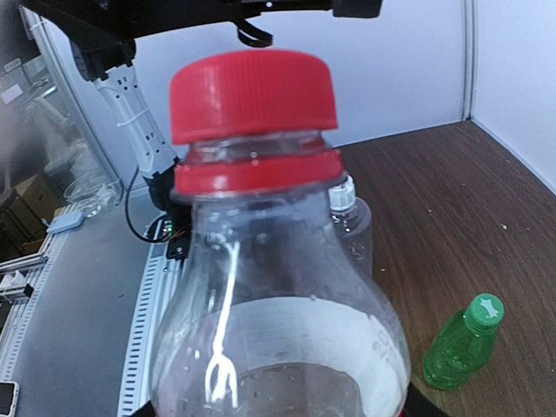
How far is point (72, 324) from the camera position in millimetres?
447

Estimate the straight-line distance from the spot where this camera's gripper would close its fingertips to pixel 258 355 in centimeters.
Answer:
4.5

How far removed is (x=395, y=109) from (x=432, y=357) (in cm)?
61.2

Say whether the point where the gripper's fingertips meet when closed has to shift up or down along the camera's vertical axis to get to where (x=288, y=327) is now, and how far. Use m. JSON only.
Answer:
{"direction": "up", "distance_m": 0.030}

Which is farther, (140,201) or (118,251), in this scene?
(140,201)

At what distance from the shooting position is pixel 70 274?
559 mm

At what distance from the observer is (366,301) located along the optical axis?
0.213 ft

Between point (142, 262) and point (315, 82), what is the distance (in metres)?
0.57

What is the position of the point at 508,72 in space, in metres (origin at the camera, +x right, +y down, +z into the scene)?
(0.520, -0.308, 0.488)

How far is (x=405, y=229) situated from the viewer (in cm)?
46.0

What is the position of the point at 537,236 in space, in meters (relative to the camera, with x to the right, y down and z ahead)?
(0.433, 0.051, 0.367)

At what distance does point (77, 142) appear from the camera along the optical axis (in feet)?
3.56

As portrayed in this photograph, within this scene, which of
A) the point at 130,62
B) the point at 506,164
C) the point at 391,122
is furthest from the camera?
the point at 391,122

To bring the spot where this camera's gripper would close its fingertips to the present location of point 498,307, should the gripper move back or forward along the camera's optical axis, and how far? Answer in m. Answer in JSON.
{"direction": "forward", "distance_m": 0.084}

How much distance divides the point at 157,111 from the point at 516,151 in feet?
2.84

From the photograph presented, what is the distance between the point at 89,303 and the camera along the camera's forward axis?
48.0 cm

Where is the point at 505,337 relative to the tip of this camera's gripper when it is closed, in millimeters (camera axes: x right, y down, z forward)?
(288, 115, 188)

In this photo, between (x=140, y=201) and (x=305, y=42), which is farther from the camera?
(x=140, y=201)

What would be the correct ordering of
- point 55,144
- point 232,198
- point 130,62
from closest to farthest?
point 232,198
point 130,62
point 55,144

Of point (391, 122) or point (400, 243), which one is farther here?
point (391, 122)

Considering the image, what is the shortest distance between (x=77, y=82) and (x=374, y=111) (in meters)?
0.75

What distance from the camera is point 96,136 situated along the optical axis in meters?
0.66

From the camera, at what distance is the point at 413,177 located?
0.55 metres

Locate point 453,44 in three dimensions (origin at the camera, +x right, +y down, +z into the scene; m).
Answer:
(0.440, -0.415, 0.587)

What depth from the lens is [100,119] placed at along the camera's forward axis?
2.076ft

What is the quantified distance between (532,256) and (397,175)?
0.31 metres

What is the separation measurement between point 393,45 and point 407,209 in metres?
0.40
